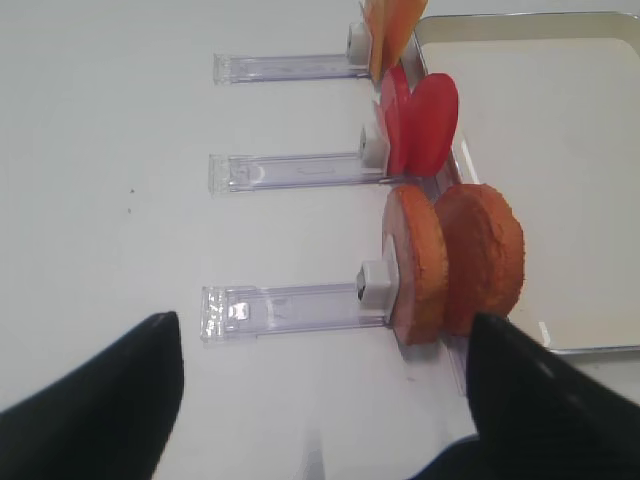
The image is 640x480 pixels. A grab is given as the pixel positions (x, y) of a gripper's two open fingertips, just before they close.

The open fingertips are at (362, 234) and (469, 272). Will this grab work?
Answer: Yes

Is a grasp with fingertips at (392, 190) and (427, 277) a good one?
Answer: No

